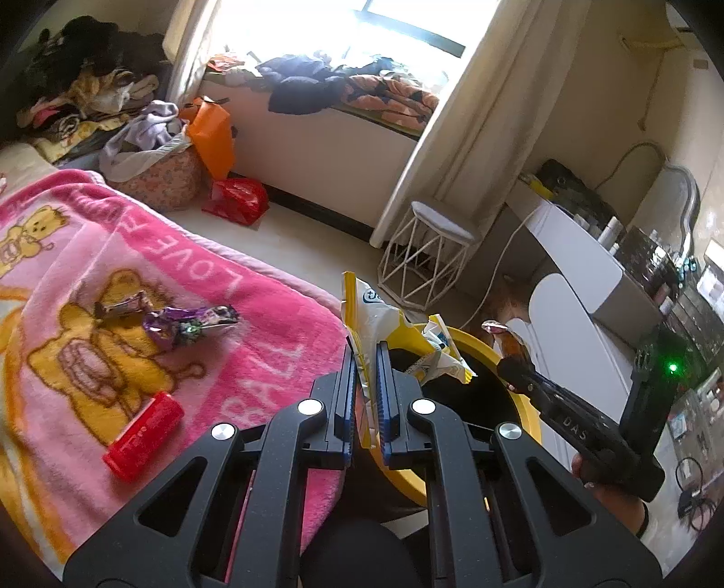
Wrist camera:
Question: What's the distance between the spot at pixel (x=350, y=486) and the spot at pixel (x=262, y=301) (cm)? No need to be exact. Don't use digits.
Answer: twenty-six centimetres

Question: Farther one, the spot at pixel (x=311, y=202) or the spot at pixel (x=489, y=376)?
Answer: the spot at pixel (x=311, y=202)

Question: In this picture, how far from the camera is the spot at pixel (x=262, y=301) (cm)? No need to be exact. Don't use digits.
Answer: thirty-four centimetres

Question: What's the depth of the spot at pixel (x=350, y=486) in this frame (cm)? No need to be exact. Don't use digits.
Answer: twenty-seven centimetres

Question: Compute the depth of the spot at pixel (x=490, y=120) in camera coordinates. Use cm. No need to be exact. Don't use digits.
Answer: one hundred one centimetres

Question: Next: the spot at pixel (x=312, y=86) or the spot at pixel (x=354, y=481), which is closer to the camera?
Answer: the spot at pixel (x=354, y=481)

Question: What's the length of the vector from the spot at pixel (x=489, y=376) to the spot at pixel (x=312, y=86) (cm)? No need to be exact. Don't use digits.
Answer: one hundred forty centimetres

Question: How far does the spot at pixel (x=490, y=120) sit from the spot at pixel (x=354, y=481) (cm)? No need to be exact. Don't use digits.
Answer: one hundred thirty-seven centimetres

